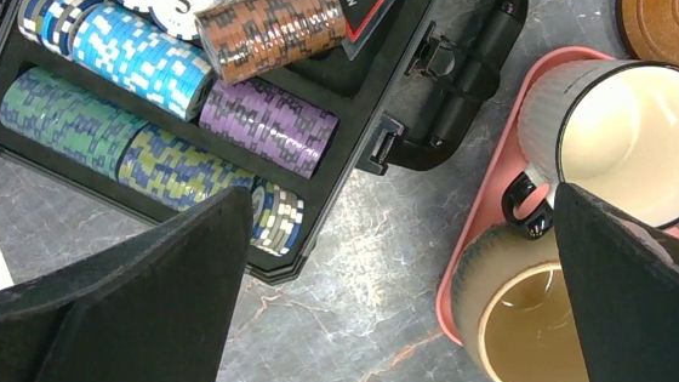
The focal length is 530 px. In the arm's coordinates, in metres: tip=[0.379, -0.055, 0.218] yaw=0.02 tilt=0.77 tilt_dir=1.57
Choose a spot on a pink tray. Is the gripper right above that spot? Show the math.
Pink tray: pixel (507, 164)
Where the gripper would land: (399, 132)
Offset right in the image ≈ 0.072 m
Offset up in the image ≈ -0.027 m
Image right, in the arm's axes = (cos(yaw), sin(yaw)) = (cos(0.02), sin(0.02)) = (1.000, 0.020)
Image up, in the arm's axes = (-sin(yaw), cos(yaw)) = (-0.020, 1.000)
Move = offset right · image right + offset up · image up = 0.072 · (1.000, 0.020) + (-0.027) · (-0.020, 1.000) = (0.073, -0.026) m
Goal = tip + move = (0.379, -0.055) + (0.073, -0.026) = (0.452, -0.081) m
Length of the move = √(0.073² + (-0.026)²) = 0.077 m
Lined up (within 0.02 m)? 0.077 ≥ 0.02, so no
